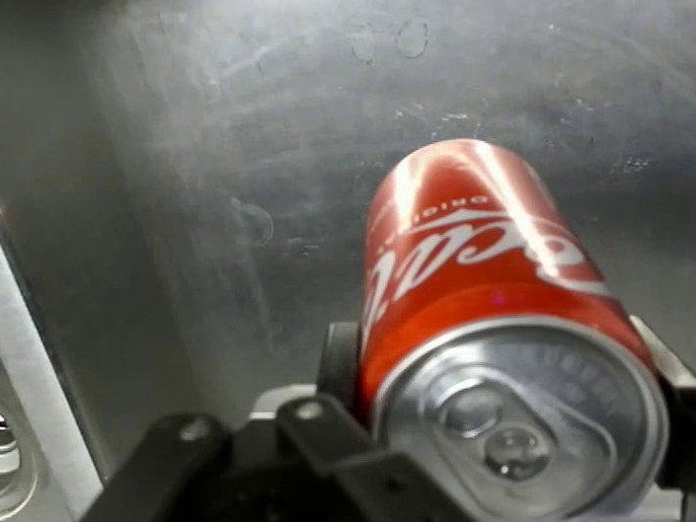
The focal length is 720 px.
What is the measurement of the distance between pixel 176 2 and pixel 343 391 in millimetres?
284

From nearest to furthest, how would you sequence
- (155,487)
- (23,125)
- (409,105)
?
(155,487) → (23,125) → (409,105)

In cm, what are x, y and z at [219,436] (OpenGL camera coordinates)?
(-2.0, -2.8, -11.4)

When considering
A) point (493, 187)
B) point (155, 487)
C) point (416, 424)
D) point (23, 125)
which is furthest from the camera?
point (23, 125)

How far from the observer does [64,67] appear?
337 mm

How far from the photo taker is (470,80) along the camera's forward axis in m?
0.35

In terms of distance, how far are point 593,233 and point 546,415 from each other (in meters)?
0.25

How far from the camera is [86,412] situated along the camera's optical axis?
0.31 metres

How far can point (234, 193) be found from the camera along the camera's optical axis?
0.39 meters

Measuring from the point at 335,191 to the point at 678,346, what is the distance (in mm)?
195

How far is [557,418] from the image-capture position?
5.12 inches

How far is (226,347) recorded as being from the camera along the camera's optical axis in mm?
418

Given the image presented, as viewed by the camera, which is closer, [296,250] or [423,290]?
[423,290]

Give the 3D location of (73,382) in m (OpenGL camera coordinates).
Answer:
(-0.115, -0.051, -0.303)

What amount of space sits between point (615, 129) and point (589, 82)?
0.03 m

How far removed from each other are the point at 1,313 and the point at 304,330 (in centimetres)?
16.4

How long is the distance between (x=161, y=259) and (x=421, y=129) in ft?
0.51

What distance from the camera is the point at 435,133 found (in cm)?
35.9

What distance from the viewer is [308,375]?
16.32 inches

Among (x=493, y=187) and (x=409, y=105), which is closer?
(x=493, y=187)

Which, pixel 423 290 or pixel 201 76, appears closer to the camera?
pixel 423 290

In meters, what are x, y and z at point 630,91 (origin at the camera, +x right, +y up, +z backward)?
(0.131, 0.079, -0.339)

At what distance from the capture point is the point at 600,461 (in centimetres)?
13.1
